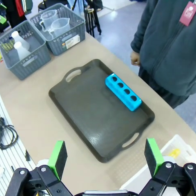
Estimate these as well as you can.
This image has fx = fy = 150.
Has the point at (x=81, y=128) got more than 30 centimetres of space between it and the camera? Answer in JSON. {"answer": true}
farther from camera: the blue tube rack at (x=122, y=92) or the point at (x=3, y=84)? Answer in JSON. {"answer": "point at (x=3, y=84)"}
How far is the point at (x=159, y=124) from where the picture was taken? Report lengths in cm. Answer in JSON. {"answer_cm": 57.1}
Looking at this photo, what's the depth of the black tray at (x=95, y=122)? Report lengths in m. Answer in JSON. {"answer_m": 0.588}
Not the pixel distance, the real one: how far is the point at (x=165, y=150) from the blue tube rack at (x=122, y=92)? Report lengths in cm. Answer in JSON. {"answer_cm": 28.5}
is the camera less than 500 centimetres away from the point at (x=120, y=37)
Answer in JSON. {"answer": true}
